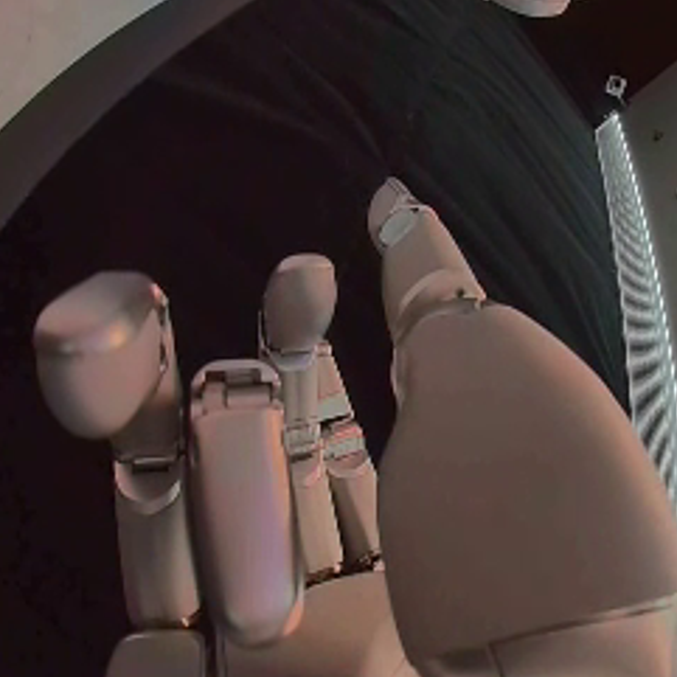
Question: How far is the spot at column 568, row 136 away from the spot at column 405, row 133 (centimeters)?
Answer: 147.4 cm

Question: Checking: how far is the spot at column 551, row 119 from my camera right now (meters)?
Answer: 1.840 m

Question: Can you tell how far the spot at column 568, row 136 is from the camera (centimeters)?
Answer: 190.5 cm

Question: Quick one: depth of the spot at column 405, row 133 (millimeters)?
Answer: 1146 mm

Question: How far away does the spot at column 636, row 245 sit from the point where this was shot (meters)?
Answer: 1.621 m

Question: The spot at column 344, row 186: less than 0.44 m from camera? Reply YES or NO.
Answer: NO

